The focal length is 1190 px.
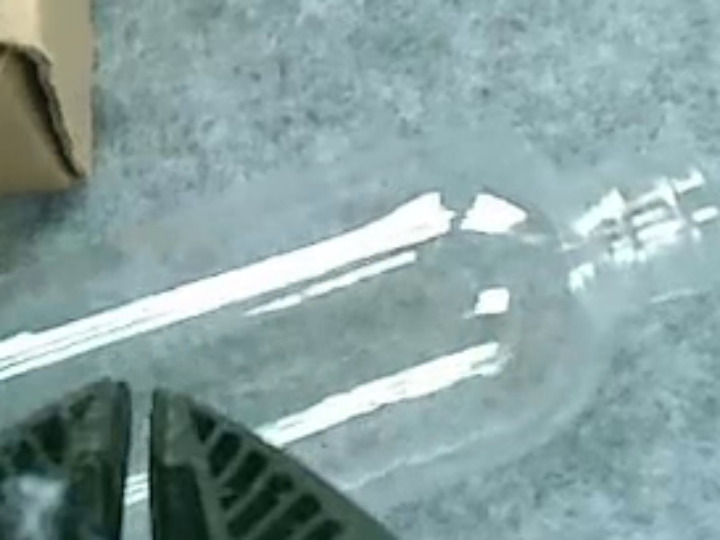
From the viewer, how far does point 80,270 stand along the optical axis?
17.1cm

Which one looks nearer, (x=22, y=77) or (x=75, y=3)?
(x=22, y=77)

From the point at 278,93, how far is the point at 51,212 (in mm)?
39

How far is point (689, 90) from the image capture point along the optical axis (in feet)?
0.590

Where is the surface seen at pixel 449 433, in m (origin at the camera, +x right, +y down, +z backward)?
(0.012, 0.022, -0.164)

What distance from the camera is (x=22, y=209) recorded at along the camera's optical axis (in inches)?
6.86

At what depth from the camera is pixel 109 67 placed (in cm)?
18.2

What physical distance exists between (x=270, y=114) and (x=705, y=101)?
64 mm

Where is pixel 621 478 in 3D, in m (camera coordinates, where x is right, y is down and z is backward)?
(0.034, 0.027, -0.162)

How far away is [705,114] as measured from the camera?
179 millimetres

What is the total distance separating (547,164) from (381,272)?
2.9 cm

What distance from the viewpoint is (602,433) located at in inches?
6.45

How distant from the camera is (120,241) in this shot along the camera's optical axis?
0.566 feet

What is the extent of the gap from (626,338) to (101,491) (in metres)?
0.084

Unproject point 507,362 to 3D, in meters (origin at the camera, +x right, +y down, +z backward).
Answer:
(0.020, 0.012, -0.167)

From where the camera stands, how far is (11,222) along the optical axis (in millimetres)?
173

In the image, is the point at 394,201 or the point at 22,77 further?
the point at 394,201

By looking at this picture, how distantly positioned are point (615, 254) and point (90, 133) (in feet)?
0.257

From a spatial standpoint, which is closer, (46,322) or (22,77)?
(22,77)

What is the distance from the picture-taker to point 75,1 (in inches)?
6.62

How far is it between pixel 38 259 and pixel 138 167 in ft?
0.067
